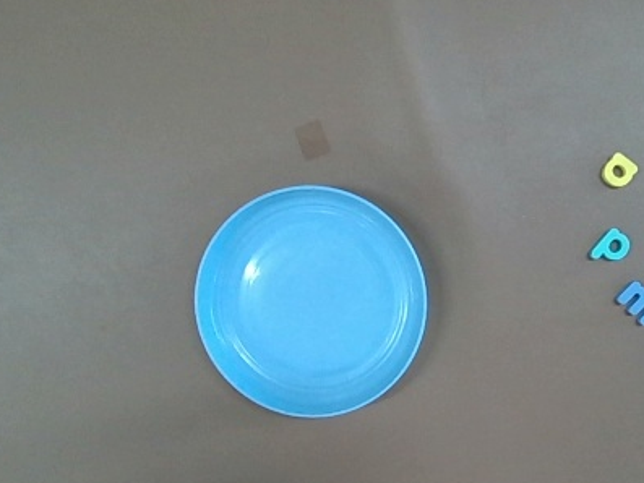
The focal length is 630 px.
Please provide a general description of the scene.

An empty blue plate rests on a plain brownish-grey surface, with a small brown patch just beyond it. Along the right side are three colourful letter-shaped pieces, one yellow, one teal and one blue. The blue letter is partly cut off by the edge of the photo.

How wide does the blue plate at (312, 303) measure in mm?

~198 millimetres

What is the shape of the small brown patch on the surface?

Roughly rectangular

